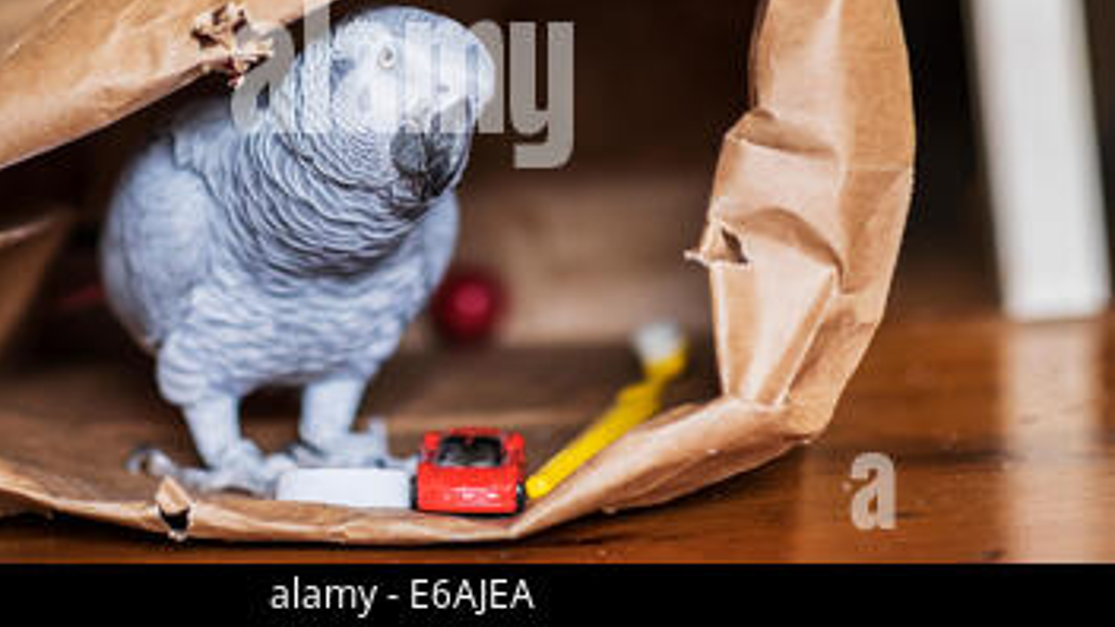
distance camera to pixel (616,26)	117.6cm
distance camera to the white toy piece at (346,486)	90.1cm
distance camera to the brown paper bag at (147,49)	87.3cm
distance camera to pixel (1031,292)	118.8cm
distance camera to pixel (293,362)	98.1cm
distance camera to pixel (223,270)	96.2cm
